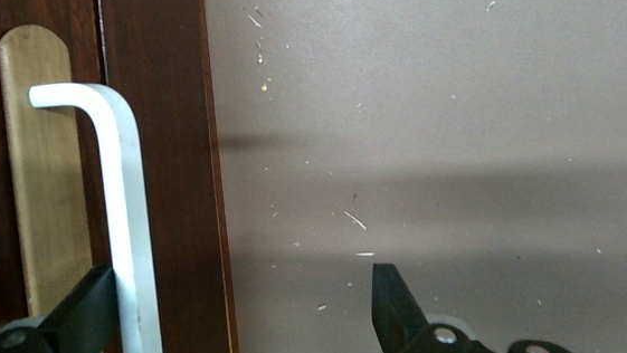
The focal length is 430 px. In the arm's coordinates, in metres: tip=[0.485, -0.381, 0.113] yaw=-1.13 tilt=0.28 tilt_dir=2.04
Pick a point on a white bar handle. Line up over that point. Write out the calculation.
White bar handle: at (108, 111)
Going straight down, the gripper lands at: (308, 193)
Gap right in the picture ~ -0.031 m
Gap up in the picture ~ 0.067 m
Picture right, in the arm's axes = (cos(yaw), sin(yaw)) = (cos(-1.13), sin(-1.13)) = (0.427, -0.904)
Picture up, in the arm's axes = (-sin(yaw), cos(yaw)) = (0.904, 0.427)
Move = gap right * picture right + gap up * picture up = -0.031 * (0.427, -0.904) + 0.067 * (0.904, 0.427) = (0.047, 0.057) m
Goal = tip + move = (0.485, -0.381) + (0.047, 0.057) = (0.532, -0.324) m
Distance to move = sqrt(0.047**2 + 0.057**2) = 0.074 m
Lined up before moving (within 0.02 m)? 0.074 >= 0.02, so no
